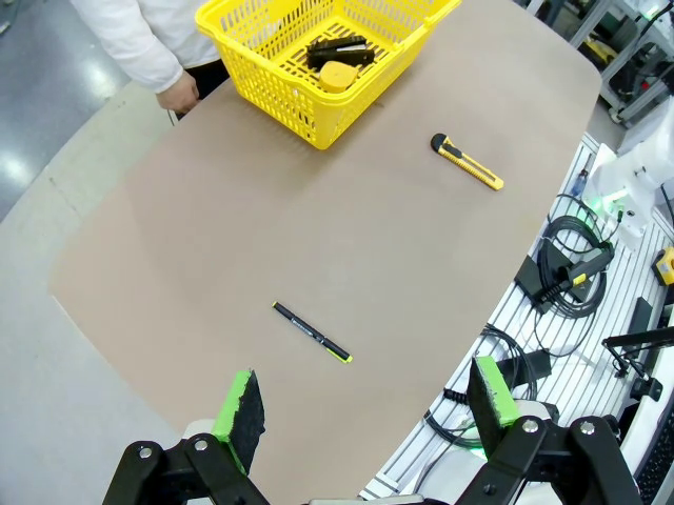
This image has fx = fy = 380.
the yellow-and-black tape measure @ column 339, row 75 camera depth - 587 mm
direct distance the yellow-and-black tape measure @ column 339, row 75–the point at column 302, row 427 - 551 mm
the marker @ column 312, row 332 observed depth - 518 mm
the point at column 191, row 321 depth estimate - 512 mm
